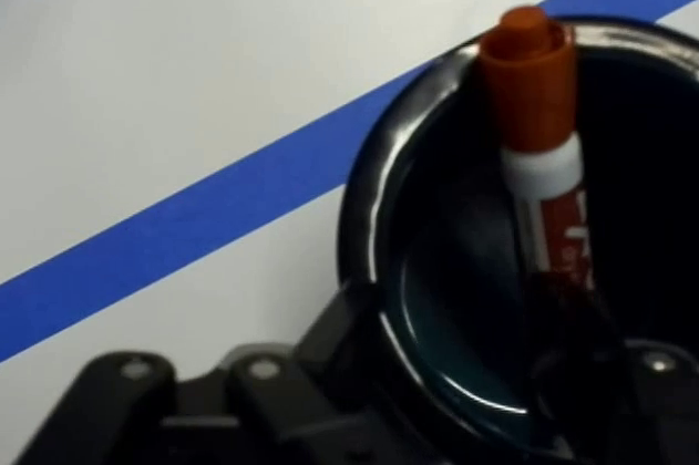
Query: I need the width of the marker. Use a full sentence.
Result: The real width of the marker is roughly 16 millimeters.
